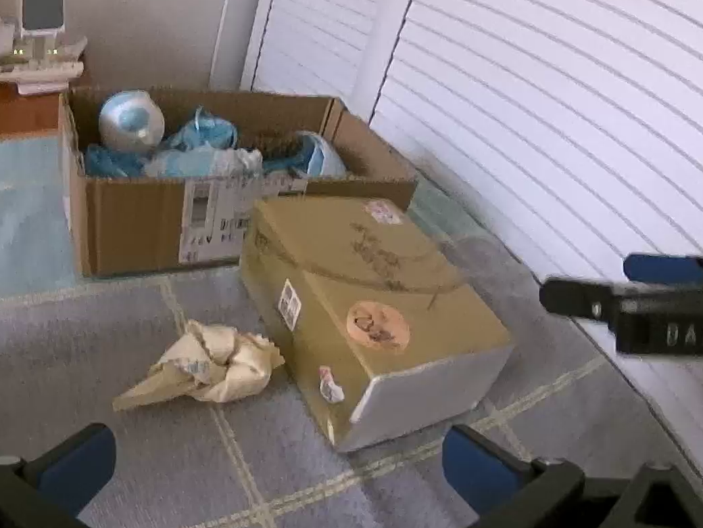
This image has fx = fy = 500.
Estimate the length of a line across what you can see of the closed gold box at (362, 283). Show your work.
Actual span ≈ 14.2 cm
Endpoints: (316, 197), (436, 422)
Apparent span = √((436 - 316)² + (422 - 197)²) = 255 px
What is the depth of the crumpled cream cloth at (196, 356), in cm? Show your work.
Actual span ≈ 3.9 cm
Endpoints: (194, 320), (199, 401)
Apparent span = √((199 - 194)² + (401 - 320)²) = 81 px
Depth = focal length · actual span / apparent span = 500 · 3.9 / 81 = 24.1 cm
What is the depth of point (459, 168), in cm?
48.7
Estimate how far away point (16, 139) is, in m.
0.386
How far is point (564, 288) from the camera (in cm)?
20.8
